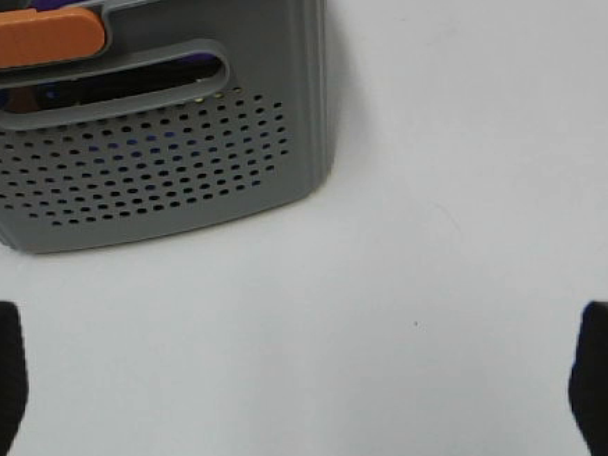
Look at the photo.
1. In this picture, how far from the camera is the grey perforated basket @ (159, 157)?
about 15.1 inches
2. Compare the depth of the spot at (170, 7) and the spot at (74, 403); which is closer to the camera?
the spot at (170, 7)
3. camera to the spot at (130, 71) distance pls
about 14.1 inches
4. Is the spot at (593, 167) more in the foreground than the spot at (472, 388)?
nope
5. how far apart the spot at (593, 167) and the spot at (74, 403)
about 13.9 inches
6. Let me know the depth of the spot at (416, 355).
about 15.4 inches
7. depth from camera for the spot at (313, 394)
about 15.1 inches
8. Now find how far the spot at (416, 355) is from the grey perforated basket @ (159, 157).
about 7.1 inches
